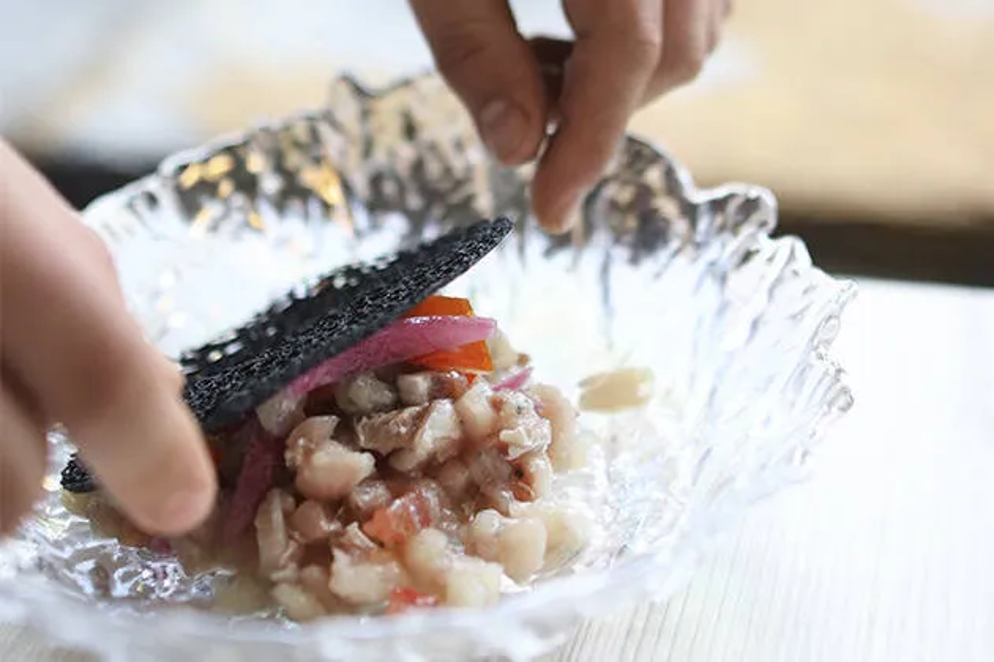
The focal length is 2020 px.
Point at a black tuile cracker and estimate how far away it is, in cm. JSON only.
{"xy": [317, 328], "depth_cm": 35.4}
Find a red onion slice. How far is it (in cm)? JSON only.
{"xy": [396, 347], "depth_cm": 34.3}
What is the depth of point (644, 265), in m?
0.414
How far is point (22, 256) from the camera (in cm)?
26.4
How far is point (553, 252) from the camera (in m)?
0.426
